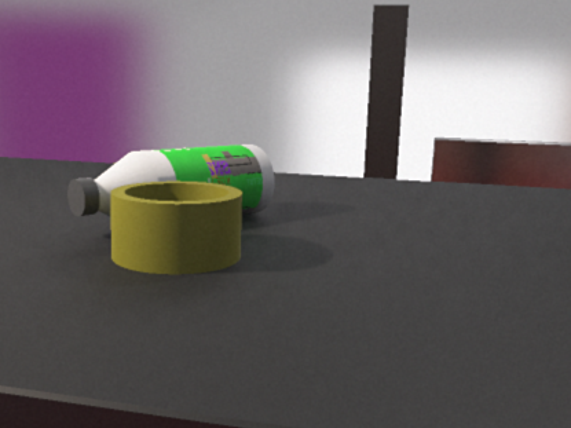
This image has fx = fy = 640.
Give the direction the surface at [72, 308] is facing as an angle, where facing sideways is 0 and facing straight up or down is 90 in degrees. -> 90°
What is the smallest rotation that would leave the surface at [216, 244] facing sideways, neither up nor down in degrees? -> 0°
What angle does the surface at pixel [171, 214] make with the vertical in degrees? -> 0°
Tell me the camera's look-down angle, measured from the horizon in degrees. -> 12°
